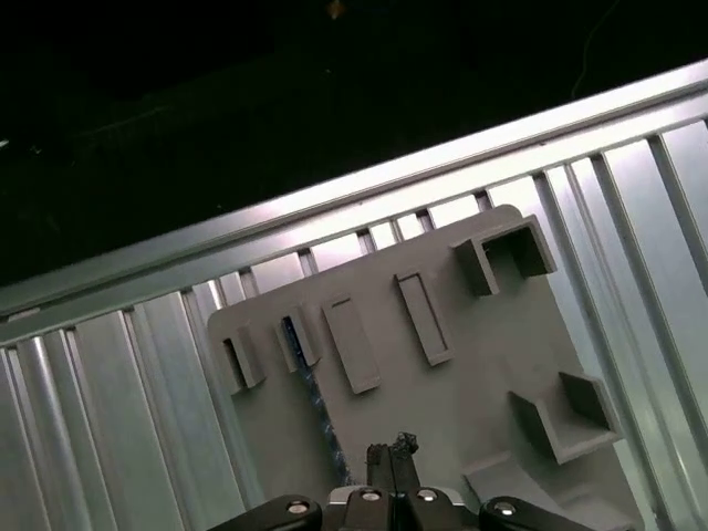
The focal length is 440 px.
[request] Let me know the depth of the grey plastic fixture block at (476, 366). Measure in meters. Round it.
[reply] 0.27 m
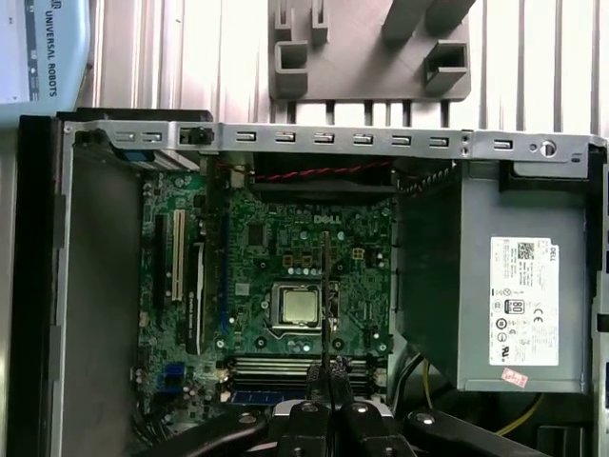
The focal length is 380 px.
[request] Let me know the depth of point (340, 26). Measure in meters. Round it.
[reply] 0.38 m
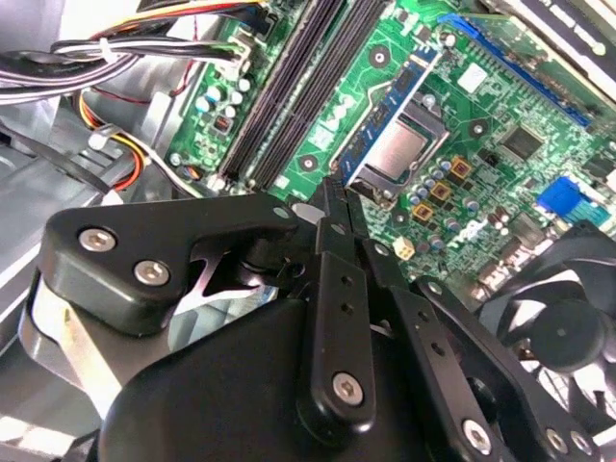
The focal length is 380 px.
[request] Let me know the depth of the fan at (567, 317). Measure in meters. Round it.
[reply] 0.19 m
